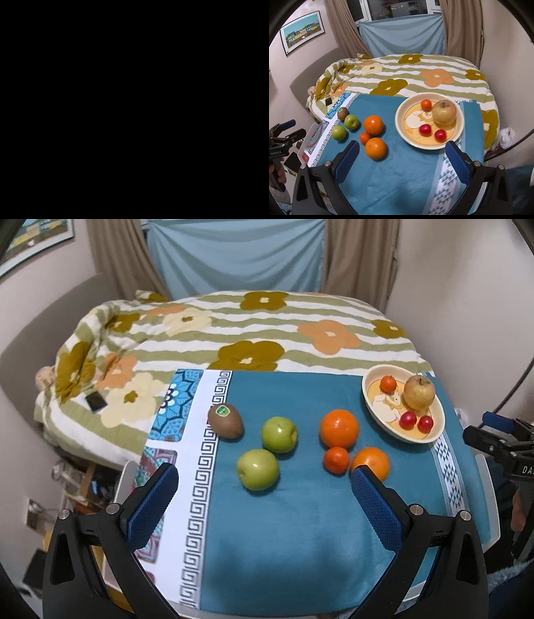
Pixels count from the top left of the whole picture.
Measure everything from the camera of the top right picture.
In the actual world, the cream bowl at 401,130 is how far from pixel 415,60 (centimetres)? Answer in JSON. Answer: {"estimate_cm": 98}
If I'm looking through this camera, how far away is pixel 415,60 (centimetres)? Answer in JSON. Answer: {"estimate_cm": 100}
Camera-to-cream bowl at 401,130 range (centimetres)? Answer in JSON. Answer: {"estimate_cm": 27}
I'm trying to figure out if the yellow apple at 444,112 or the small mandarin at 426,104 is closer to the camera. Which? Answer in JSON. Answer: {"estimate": "yellow apple"}
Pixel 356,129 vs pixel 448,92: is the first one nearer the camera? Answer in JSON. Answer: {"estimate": true}
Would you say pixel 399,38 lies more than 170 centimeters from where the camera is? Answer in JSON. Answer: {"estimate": false}
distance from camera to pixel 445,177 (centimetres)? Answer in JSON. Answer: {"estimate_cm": 19}
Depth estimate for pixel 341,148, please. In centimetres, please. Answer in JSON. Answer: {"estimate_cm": 29}
